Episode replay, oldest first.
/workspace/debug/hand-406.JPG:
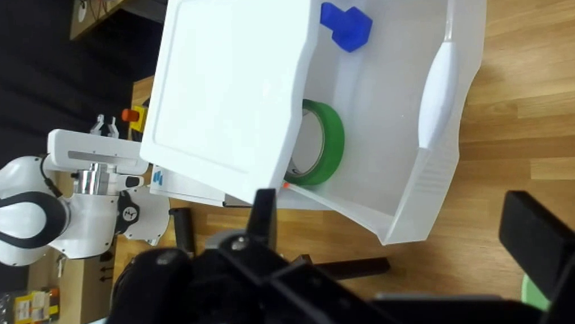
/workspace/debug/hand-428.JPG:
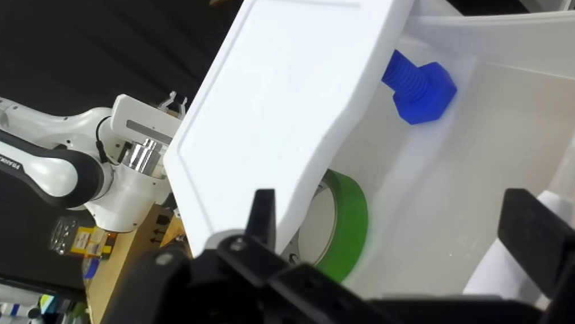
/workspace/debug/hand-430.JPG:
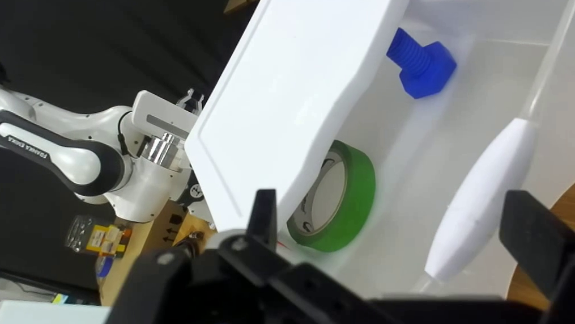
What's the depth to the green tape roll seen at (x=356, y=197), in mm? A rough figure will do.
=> 353 millimetres
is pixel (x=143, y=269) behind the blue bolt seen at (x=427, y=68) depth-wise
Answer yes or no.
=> No
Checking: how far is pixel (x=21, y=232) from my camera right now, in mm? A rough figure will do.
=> 1932 millimetres
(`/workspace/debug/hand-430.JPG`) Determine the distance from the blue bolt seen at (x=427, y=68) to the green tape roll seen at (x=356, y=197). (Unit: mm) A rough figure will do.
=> 121 millimetres
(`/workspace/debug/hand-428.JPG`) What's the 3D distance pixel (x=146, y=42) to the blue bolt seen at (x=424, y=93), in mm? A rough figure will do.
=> 1974 millimetres
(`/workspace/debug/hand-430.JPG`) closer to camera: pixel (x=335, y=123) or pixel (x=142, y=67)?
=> Pixel (x=335, y=123)
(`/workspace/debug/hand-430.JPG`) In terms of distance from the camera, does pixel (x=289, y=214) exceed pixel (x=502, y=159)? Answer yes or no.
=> Yes
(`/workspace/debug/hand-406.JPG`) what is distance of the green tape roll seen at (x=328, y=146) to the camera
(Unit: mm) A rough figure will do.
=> 472 millimetres
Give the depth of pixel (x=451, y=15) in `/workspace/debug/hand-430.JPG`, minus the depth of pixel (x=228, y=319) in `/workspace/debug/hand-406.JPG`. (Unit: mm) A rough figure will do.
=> 195 millimetres
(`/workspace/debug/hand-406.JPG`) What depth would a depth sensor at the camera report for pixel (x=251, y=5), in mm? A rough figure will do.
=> 506 millimetres
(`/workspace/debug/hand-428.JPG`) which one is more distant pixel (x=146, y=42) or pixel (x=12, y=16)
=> Pixel (x=146, y=42)
